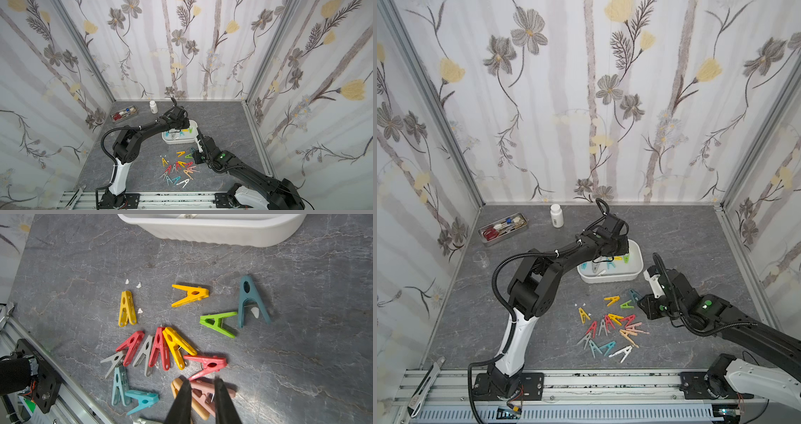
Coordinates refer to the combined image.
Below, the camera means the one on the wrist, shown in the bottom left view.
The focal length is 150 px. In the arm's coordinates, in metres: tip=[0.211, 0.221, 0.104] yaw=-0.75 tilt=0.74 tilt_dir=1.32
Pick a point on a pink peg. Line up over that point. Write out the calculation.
Pink peg: at (205, 393)
Going straight down, the gripper lands at: (232, 362)
Offset right in the picture ≈ -0.029 m
Offset up in the picture ≈ -0.033 m
Picture right, in the arm's axes = (cos(yaw), sin(yaw)) = (cos(-0.75), sin(-0.75)) = (0.732, -0.682)
Picture up, in the arm's axes = (-sin(yaw), cos(yaw)) = (0.682, 0.732)
Move = offset right * picture right + offset up * picture up = -0.029 * (0.732, -0.682) + (-0.033) * (0.682, 0.732) = (-0.044, -0.004) m
New position = tip + move = (0.211, 0.221) + (-0.044, -0.004) = (0.167, 0.217) m
Length of the move = sqrt((-0.044)^2 + (-0.004)^2) = 0.044 m
Lined up already (within 0.02 m)? 0.044 >= 0.02, so no
